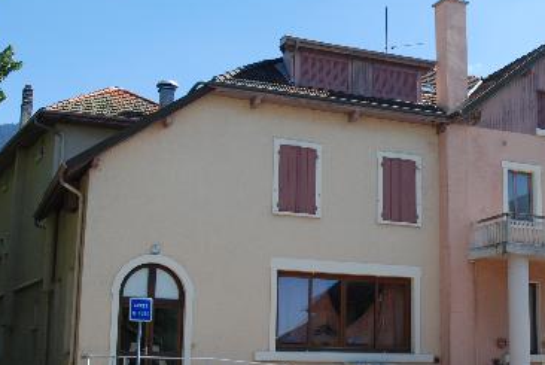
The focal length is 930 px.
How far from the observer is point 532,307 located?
75.7ft

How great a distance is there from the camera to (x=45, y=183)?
995 inches

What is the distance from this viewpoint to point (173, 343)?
19.8 metres

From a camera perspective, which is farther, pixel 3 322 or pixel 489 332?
pixel 3 322

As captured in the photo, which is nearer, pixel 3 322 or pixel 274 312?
pixel 274 312

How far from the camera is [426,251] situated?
73.4 ft

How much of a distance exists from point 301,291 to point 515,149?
6.89m

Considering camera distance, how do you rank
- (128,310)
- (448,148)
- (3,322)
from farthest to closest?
(3,322) > (448,148) > (128,310)

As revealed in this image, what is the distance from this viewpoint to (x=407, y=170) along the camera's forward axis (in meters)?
22.6

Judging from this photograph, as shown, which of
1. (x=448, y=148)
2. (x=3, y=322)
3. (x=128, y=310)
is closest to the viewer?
(x=128, y=310)

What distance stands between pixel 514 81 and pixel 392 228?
5.29m

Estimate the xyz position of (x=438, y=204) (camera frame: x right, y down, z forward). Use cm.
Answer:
(409, 55, 2277)

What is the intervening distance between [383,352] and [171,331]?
16.4 feet

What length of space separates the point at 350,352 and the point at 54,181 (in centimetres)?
746

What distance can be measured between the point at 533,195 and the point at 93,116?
1123 centimetres

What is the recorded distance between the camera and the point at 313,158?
71.2ft

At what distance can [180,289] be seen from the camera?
1999 centimetres

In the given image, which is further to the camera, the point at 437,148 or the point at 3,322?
the point at 3,322

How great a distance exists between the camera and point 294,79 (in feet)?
75.9

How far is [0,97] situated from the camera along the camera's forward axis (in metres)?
19.1

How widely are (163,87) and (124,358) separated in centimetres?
1040

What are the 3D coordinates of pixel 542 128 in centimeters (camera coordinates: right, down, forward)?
(712, -142, 2401)

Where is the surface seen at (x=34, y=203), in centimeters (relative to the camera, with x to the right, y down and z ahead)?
(-643, 56, 2657)
